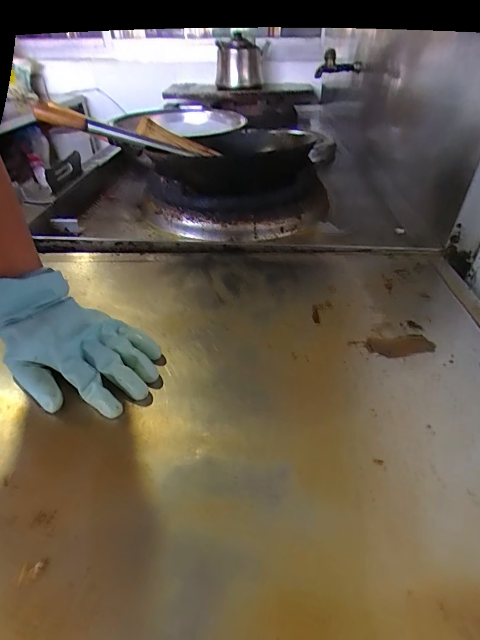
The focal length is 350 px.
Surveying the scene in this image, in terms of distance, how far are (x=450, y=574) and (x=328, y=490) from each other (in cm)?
9.0

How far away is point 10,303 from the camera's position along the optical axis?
366 mm

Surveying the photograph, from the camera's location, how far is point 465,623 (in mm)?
217

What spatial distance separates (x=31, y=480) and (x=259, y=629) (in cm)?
20.6

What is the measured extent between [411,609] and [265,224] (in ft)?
1.864

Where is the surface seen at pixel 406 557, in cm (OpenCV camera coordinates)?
(11.5, 16.4, 24.3)

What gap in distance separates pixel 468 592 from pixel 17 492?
0.332 m

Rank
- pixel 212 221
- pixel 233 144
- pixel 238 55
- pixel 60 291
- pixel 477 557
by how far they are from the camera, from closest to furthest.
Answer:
1. pixel 477 557
2. pixel 60 291
3. pixel 212 221
4. pixel 233 144
5. pixel 238 55

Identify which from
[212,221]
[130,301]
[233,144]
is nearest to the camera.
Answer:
[130,301]

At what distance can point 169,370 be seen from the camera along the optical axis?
0.377 metres

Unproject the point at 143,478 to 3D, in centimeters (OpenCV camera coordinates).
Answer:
(-8.0, 13.1, 29.2)

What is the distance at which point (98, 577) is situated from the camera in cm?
23.7

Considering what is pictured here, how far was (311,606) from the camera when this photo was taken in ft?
0.737

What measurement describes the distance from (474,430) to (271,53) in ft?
5.497

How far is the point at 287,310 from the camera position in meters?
0.453

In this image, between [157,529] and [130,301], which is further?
[130,301]

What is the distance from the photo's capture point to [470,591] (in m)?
0.229

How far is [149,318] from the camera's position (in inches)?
17.46

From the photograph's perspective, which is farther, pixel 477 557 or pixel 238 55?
pixel 238 55

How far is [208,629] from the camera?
0.215m

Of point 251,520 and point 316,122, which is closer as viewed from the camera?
point 251,520

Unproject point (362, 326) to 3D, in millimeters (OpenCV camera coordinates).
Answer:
(147, 7, 421)

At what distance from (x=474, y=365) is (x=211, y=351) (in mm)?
282
